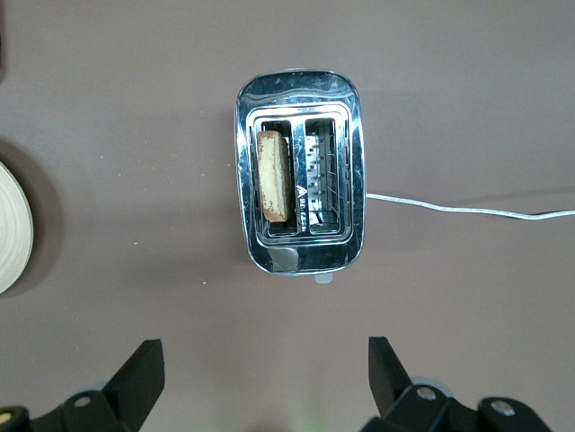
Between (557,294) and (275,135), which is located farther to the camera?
(557,294)

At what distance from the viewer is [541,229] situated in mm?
613

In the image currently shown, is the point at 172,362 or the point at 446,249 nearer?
the point at 446,249

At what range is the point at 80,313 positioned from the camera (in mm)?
650

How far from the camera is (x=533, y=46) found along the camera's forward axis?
557mm

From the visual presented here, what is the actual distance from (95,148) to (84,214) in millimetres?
119

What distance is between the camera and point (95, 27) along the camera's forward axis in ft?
1.831

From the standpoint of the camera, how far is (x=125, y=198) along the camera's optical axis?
609 mm

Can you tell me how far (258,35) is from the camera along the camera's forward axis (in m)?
0.559

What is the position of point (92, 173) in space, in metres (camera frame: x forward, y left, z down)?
(0.602, 0.343, -0.077)

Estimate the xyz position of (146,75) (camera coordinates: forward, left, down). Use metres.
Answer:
(0.571, 0.236, -0.235)

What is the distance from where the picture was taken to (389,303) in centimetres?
64.1

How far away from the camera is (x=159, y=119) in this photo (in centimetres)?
58.4

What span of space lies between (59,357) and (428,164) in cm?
77.6

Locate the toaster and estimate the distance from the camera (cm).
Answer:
(300, 89), 40.1 cm

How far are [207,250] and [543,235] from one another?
0.602 metres

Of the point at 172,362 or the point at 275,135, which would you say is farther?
the point at 172,362

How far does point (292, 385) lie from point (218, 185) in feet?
1.344
